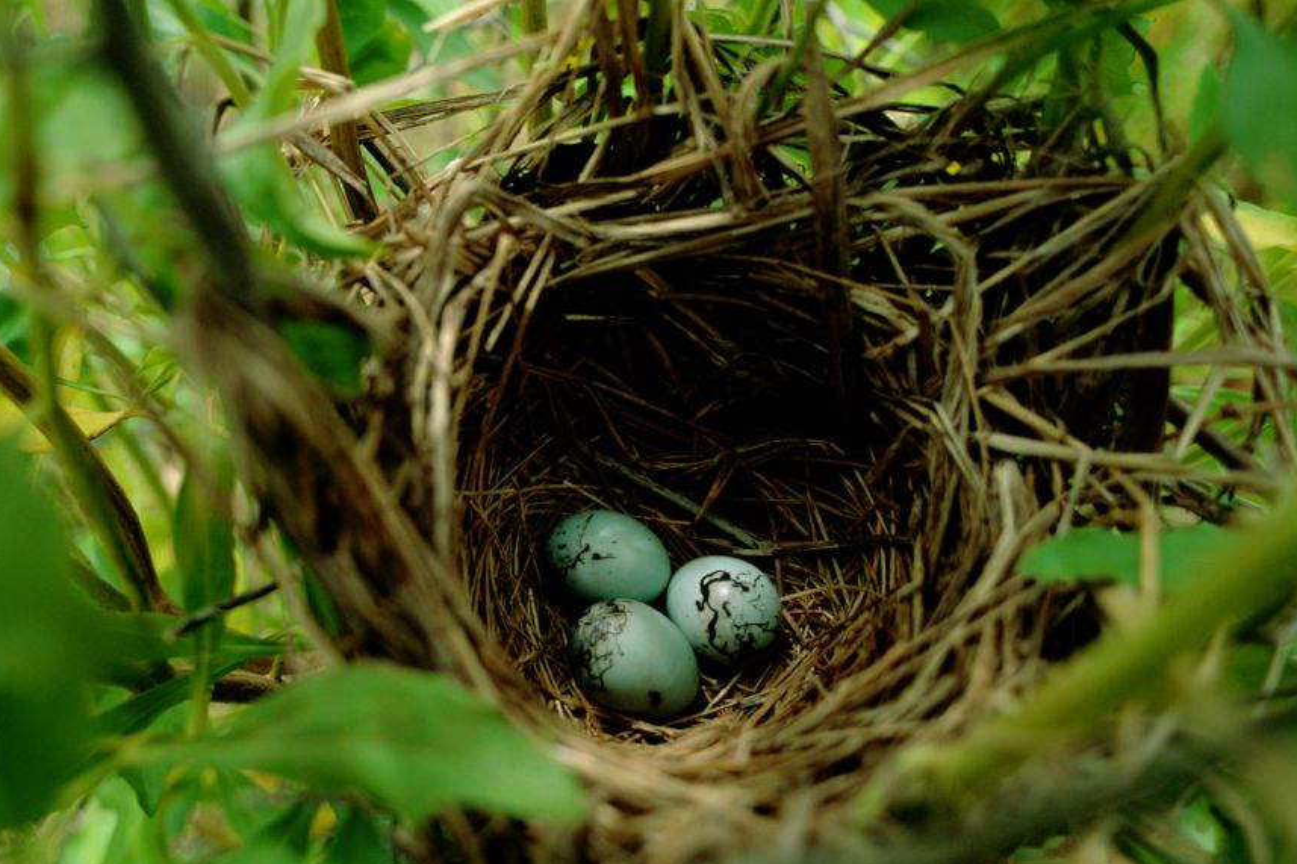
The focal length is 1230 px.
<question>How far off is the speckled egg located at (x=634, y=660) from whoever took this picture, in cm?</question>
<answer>20.5 cm</answer>
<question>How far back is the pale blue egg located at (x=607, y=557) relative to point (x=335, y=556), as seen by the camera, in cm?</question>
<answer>9.7 cm</answer>
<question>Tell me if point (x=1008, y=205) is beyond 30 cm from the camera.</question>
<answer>Nope</answer>
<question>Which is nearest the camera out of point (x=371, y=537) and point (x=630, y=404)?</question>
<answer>Point (x=371, y=537)</answer>
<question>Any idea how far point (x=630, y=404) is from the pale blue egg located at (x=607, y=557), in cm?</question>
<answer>2.8 cm</answer>
